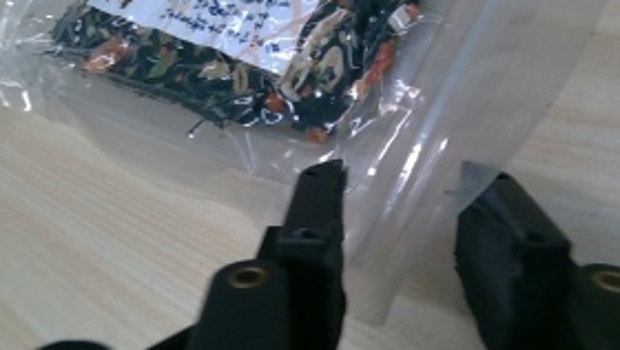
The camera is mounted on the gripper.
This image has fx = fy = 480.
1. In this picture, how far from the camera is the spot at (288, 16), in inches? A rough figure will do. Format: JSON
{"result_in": 6}
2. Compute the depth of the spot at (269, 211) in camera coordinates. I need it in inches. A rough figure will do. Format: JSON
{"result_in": 6}
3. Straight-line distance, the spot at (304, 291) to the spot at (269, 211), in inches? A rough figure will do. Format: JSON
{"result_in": 3}
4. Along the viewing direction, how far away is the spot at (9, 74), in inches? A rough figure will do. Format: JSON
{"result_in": 10}
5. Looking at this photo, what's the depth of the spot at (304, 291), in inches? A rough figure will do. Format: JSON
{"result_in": 3}
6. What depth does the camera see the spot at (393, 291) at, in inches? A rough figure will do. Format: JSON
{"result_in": 5}
